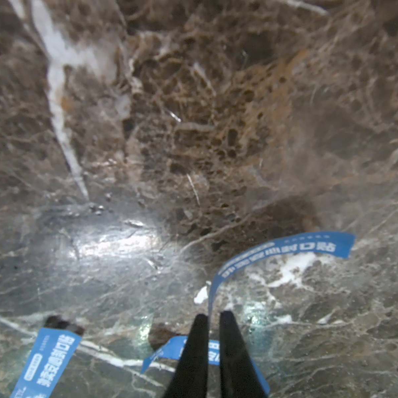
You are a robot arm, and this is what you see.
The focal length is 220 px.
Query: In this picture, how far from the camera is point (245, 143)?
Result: Around 8.2 centimeters
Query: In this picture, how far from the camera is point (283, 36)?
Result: Around 6.8 centimeters
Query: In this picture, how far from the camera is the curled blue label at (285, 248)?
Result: Around 10.0 centimeters
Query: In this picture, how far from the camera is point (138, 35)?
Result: Around 6.9 centimeters
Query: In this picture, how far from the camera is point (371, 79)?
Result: Around 7.2 centimeters
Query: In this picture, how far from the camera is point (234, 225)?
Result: Around 9.6 centimeters
